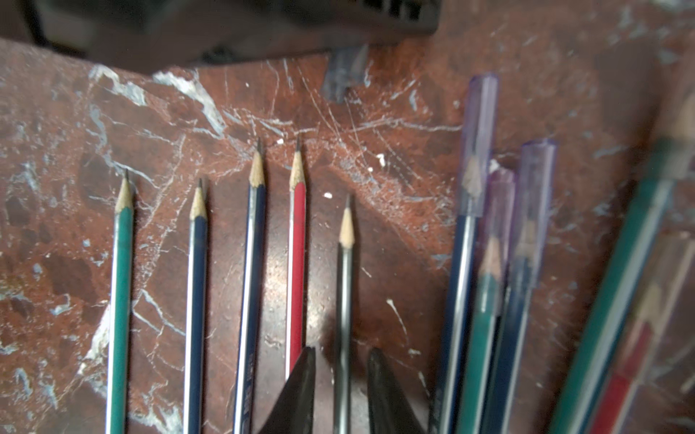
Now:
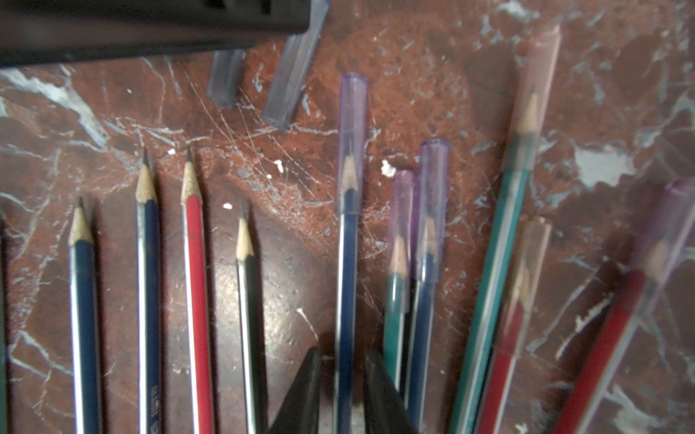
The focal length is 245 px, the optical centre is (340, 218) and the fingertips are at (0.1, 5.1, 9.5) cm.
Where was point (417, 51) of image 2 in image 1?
[540, 47]
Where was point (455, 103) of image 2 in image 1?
[580, 102]
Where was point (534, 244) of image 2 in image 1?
[670, 261]
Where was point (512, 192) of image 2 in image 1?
[656, 203]
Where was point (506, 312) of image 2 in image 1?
[629, 333]
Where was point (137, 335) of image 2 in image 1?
[239, 306]
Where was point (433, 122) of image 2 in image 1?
[552, 122]
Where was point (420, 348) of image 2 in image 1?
[508, 354]
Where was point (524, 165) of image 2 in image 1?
[675, 173]
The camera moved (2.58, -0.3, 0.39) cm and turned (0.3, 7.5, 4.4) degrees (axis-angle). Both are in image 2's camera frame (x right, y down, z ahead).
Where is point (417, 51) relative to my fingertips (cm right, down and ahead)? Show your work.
Same point in image 1: (540, 47)
Lens distortion: small
Corrected for the turn = (540, 47) rotated by (-0.3, -7.5, -4.4) degrees = (479, 51)
Disparity in x = 479 - 417 = 62 px
Pixels from centre = 479 - 340 = 139 px
Depth = (focal length * move right - pixels from centre * move ahead) / disparity = (245 * 2.58 - 139 * 0.39) / 62 = (632.1 - 54.21) / 62 = 577.89 / 62 = 9.3 cm
Right of the camera: about 2.9 cm
Down from the camera: about -5.9 cm
Offset = (right, down, depth) - fingertips = (2.9, -5.9, 9.3) - (0.1, 5.1, 9.5) = (2.8, -11.0, -0.2) cm
Between the fingers? no
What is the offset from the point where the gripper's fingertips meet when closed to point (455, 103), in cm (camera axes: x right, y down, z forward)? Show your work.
Same point in image 1: (580, 102)
Lens distortion: small
Corrected for the turn = (580, 102) rotated by (-0.3, -7.5, -4.4) degrees = (515, 101)
Disparity in x = 515 - 455 = 60 px
Pixels from centre = 515 - 340 = 175 px
Depth = (focal length * move right - pixels from centre * move ahead) / disparity = (245 * 2.58 - 175 * 0.39) / 60 = (632.1 - 68.25) / 60 = 563.85 / 60 = 9.4 cm
Right of the camera: about 4.4 cm
Down from the camera: about -4.1 cm
Offset = (right, down, depth) - fingertips = (4.4, -4.1, 9.4) - (0.1, 5.1, 9.5) = (4.3, -9.2, -0.1) cm
Between the fingers? no
